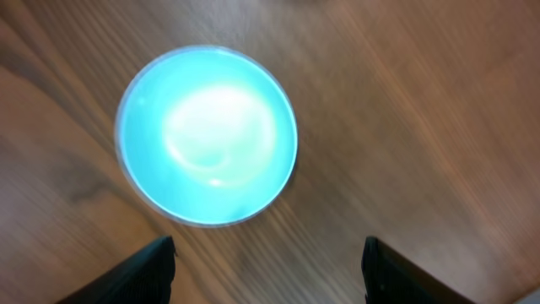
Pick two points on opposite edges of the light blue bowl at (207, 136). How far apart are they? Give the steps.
True size: about 14.6 cm
Edges: (116, 135), (296, 135)
Size in pixels = 296 - 116 = 180 px
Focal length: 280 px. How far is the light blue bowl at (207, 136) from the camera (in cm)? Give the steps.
Depth = focal length * true size / size in pixels = 280 * 14.6 / 180 = 22.7 cm
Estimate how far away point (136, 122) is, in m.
0.224
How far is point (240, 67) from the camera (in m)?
0.223
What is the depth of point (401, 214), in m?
0.253
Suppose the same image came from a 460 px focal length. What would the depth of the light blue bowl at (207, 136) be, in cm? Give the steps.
Depth = focal length * true size / size in pixels = 460 * 14.6 / 180 = 37.3 cm
